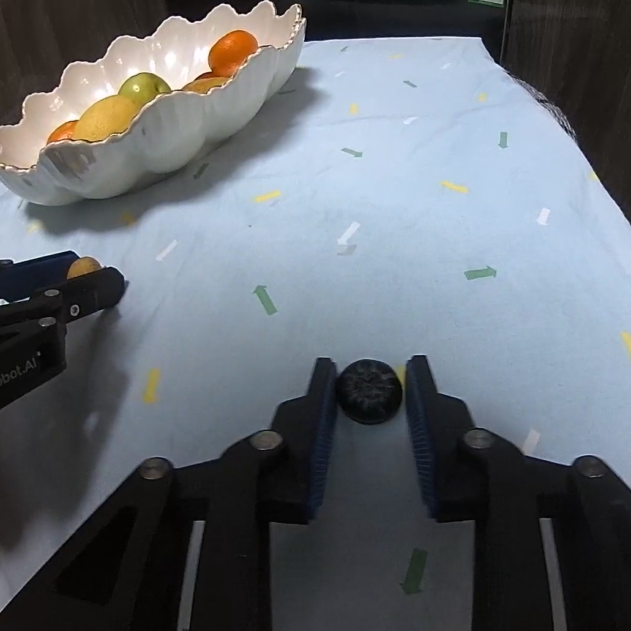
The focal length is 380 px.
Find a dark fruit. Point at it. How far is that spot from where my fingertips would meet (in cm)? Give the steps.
Where the fingertips would meet: pixel (373, 374), depth ≈ 12.9 cm
Dark fruit: pixel (369, 391), depth ≈ 11.3 cm
Forward = object depth − fingertip depth = 11.3 − 12.9 = -1.6 cm
Right of the fingertips ≈ -0.1 cm
Down from the fingertips ≈ 0.1 cm
Total distance = √(forward² + right² + down²) = √((-1.6)² + (-0.1)² + 0.1²) = 1.6 cm
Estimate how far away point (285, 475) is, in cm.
7.2
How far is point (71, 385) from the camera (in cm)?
12.4
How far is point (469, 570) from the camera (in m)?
0.083
